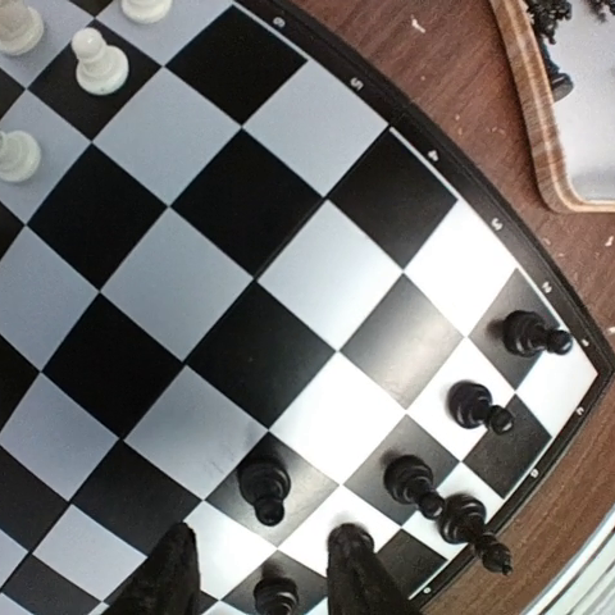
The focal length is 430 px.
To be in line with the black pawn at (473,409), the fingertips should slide 67 millimeters to the right.
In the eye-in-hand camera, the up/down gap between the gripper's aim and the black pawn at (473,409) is 10 millimeters up.
